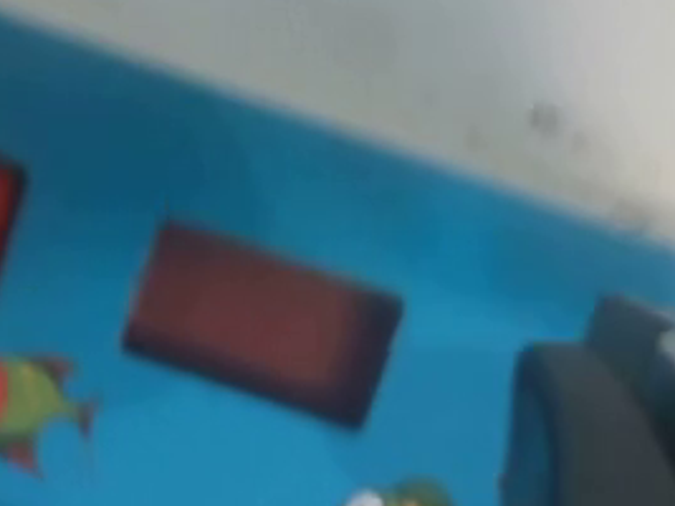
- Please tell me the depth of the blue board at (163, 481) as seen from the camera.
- 6.1 inches.
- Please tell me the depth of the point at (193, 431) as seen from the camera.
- 6.1 inches.
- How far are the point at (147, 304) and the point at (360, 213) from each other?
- 0.9 inches.
